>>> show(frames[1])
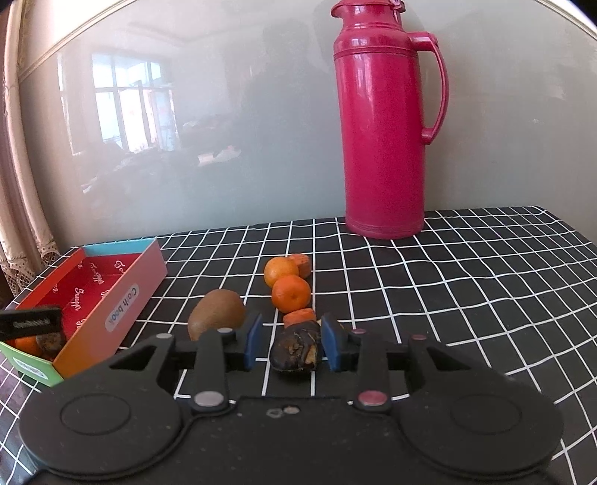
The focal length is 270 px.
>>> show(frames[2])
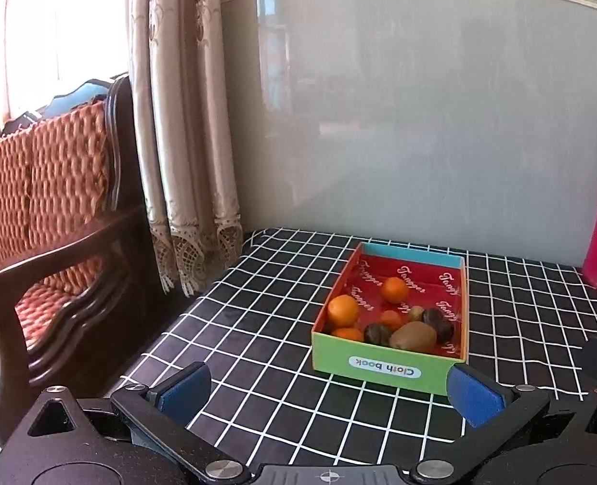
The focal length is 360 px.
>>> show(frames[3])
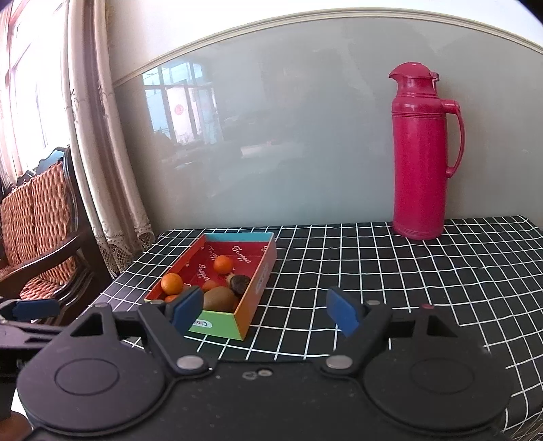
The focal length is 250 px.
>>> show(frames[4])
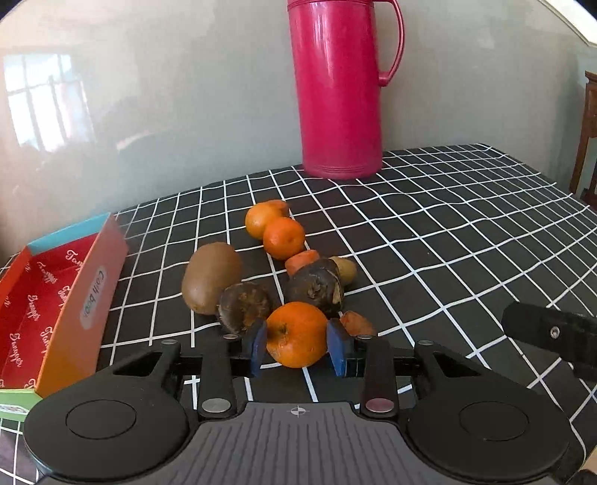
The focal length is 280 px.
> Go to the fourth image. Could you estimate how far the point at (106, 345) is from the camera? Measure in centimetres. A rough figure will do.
The distance between the lens and the point at (106, 345) is 20 centimetres.
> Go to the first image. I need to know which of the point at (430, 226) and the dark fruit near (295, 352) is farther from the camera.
Comparing the dark fruit near (295, 352) and the point at (430, 226), the more distant object is the point at (430, 226).
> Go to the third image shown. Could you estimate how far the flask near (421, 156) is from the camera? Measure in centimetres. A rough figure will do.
The depth of the flask near (421, 156) is 43 centimetres.
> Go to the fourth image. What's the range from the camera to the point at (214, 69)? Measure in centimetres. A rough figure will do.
In camera coordinates, the point at (214, 69) has a depth of 36 centimetres.
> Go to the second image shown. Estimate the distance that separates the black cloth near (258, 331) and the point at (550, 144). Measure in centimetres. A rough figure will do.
The 3D distance between the black cloth near (258, 331) and the point at (550, 144) comes to 60 centimetres.
